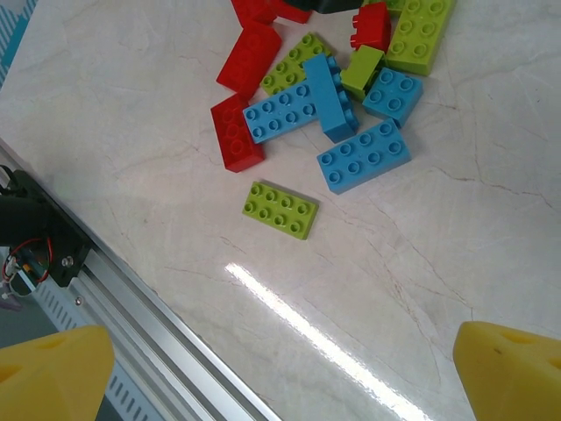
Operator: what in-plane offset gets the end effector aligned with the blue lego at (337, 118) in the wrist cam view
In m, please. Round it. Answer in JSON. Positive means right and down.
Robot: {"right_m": 0.04, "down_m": -0.02}
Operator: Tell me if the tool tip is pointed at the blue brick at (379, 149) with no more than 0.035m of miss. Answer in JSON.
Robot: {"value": false}
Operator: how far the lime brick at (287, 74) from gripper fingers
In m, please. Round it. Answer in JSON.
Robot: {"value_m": 0.27}
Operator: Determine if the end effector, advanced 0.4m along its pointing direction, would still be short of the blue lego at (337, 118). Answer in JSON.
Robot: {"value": false}
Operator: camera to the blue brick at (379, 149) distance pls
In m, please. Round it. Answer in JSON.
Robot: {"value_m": 0.25}
